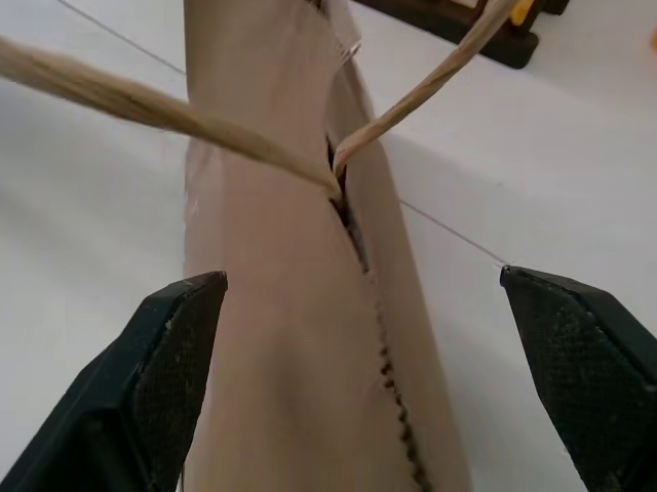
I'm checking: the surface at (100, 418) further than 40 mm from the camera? yes
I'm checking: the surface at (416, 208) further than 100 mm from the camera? yes
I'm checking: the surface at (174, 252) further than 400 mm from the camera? no
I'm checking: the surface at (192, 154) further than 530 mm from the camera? no
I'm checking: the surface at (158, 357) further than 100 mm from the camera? no
